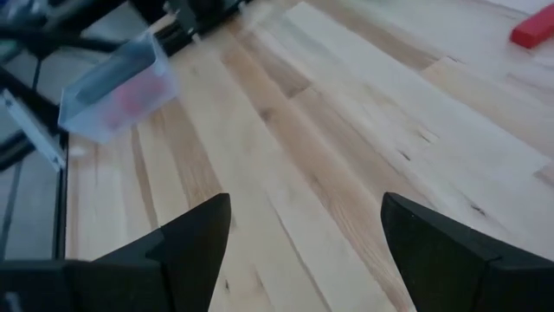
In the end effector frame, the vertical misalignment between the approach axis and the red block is 0.077 meters up.
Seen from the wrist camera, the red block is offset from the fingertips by 0.242 meters right.
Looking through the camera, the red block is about 0.279 meters away.
